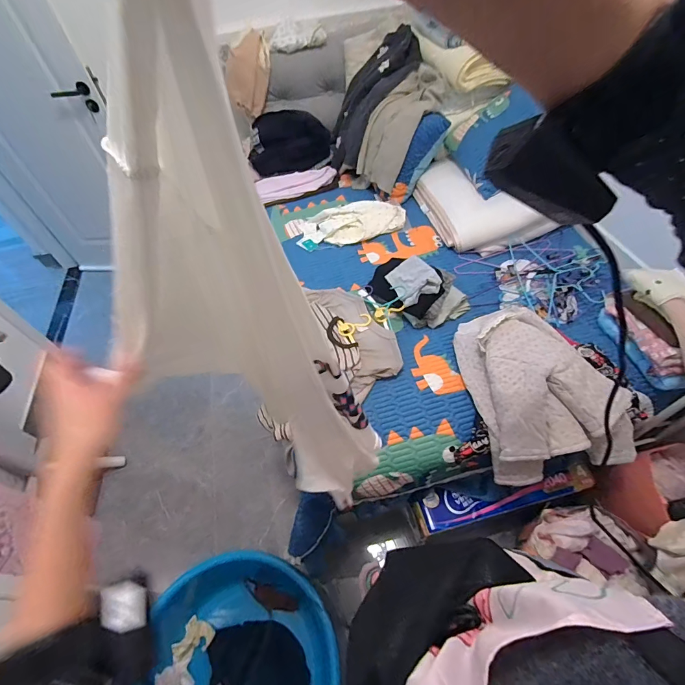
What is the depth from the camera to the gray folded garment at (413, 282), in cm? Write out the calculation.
Edge pixels: (397, 298), (438, 273)
True size across the view ≈ 15.3 cm
Apparent size = √((438 - 397)² + (298 - 273)²) = 48 px
Focal length ≈ 360 px
Depth = focal length × true size / apparent size = 360 × 15.3 / 48 = 114.8 cm
